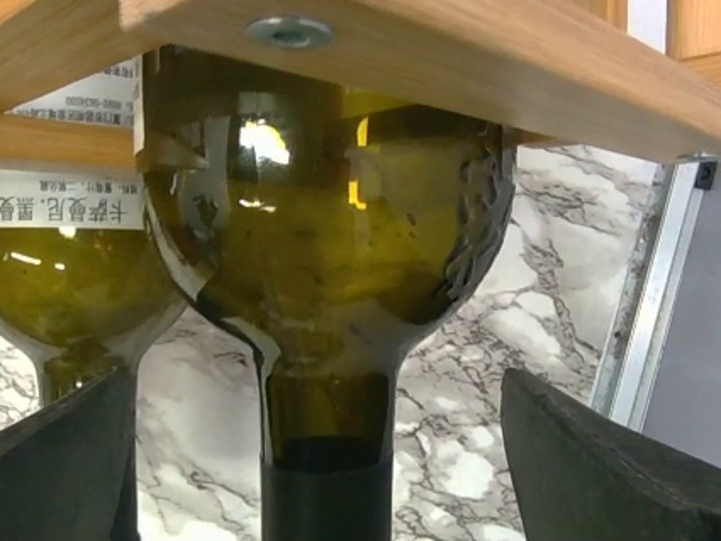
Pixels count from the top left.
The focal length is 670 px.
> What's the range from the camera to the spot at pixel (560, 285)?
29 cm.
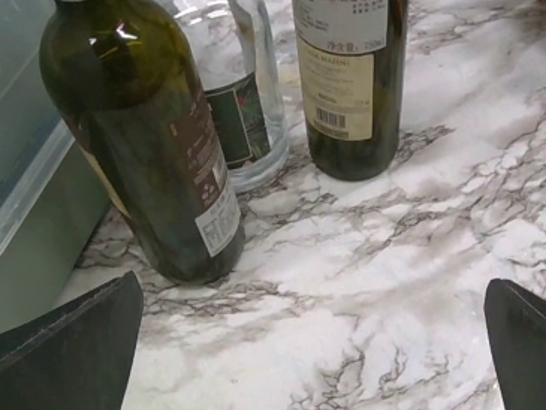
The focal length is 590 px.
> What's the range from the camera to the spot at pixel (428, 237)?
43 cm.
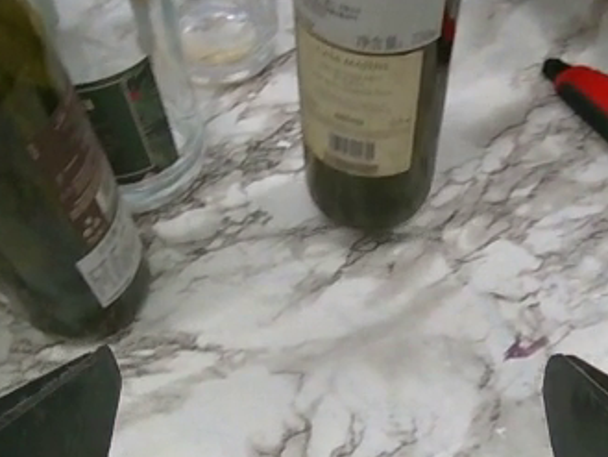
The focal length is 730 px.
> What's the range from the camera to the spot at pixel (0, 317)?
42 cm.
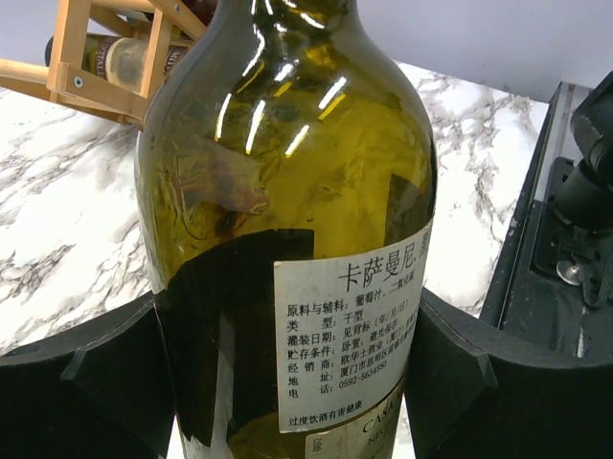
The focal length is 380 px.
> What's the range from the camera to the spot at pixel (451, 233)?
40 cm.
